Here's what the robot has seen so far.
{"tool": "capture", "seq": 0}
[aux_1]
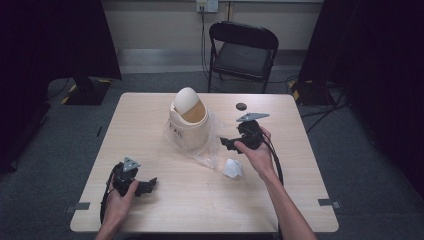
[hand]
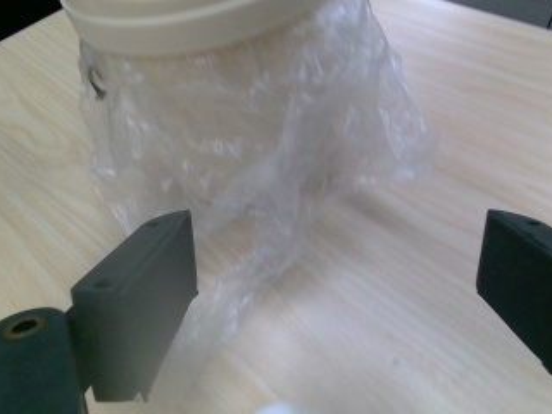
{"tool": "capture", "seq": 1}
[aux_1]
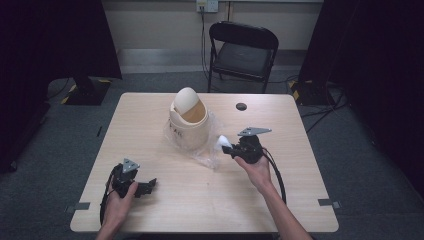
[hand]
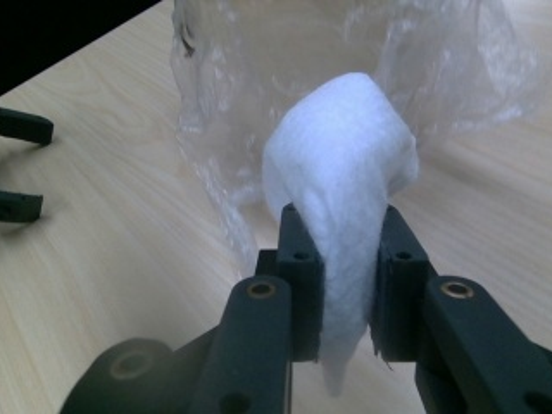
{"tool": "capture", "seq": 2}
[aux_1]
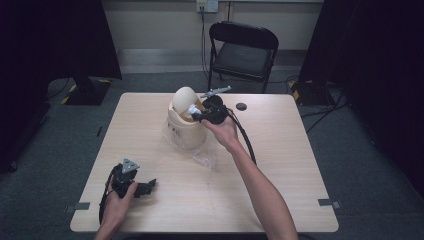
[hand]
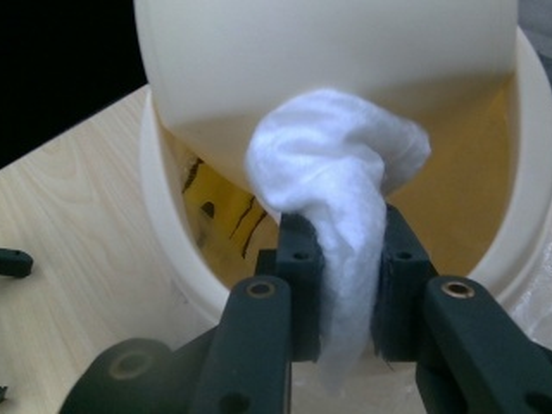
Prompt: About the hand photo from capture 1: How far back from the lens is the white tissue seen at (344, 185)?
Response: approx. 8.5 cm

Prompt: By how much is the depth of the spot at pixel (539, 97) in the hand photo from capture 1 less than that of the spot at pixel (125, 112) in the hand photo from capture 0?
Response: 3.8 cm

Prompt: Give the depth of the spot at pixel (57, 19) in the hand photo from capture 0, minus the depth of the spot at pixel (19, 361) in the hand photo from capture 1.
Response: 22.2 cm

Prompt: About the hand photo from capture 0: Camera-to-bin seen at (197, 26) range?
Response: approx. 14.2 cm

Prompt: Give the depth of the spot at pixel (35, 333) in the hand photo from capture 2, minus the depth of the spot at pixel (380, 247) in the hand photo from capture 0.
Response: 5.3 cm

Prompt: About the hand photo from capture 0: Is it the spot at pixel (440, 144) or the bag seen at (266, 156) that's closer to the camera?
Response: the bag seen at (266, 156)

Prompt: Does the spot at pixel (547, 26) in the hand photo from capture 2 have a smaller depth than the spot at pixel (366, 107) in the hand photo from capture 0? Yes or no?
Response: no

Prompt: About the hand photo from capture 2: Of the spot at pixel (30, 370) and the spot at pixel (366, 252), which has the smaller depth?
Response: the spot at pixel (366, 252)

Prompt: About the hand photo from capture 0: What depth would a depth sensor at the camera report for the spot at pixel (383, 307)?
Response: approx. 20.3 cm

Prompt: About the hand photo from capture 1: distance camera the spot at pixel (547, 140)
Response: approx. 21.3 cm

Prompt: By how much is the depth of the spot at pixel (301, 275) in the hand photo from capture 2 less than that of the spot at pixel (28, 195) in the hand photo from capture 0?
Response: 21.4 cm

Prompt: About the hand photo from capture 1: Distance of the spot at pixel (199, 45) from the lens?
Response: approx. 19.7 cm

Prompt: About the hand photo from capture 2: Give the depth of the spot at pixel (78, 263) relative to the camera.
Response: approx. 30.3 cm

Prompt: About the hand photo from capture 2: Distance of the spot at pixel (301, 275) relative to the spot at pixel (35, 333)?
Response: approx. 27.6 cm

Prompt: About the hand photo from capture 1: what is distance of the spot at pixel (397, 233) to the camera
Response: approx. 8.6 cm

